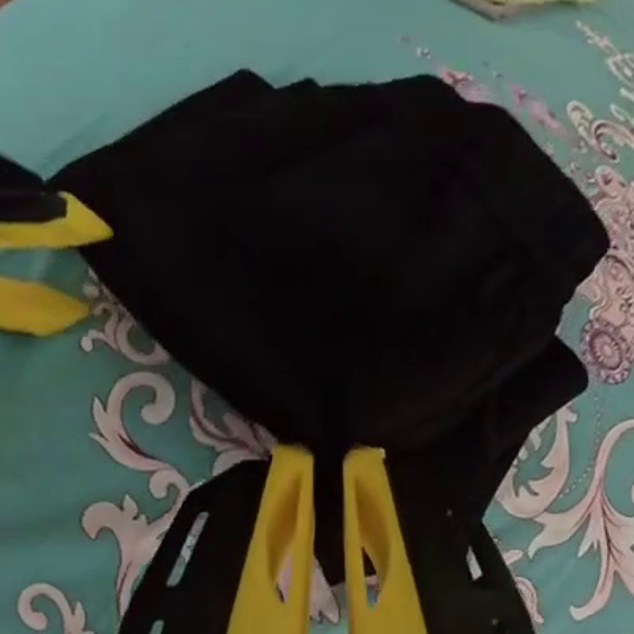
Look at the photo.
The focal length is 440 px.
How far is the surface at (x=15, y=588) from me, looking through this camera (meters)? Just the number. 0.200
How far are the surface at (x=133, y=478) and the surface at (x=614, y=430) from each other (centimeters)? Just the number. 36.0
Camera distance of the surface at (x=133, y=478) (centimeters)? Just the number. 24.3
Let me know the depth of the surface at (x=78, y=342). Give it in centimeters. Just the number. 27.4
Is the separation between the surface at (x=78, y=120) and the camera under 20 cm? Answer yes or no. No.
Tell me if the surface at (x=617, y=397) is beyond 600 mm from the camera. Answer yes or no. No.
